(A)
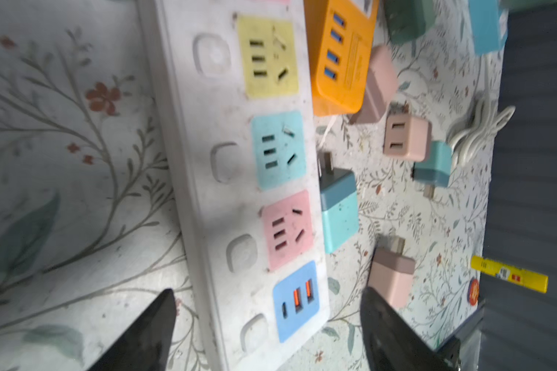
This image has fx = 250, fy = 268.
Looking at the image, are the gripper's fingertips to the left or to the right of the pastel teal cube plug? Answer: left
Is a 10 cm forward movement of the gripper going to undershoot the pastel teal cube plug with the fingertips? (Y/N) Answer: N
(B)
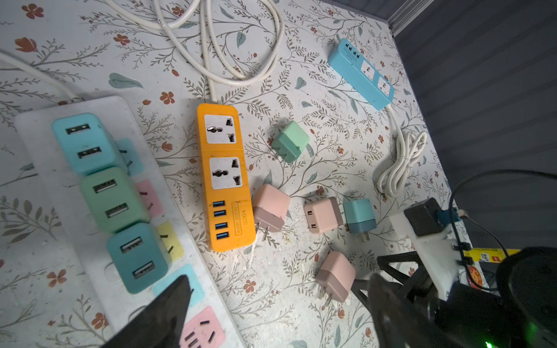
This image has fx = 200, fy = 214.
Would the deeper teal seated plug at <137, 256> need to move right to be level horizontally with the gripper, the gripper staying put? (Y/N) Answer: Y
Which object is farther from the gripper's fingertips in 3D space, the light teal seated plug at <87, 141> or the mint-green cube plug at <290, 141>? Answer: the mint-green cube plug
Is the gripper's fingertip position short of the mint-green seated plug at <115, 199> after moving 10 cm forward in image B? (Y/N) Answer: N
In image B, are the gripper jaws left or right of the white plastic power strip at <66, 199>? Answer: right
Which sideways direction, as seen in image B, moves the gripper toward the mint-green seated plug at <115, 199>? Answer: left
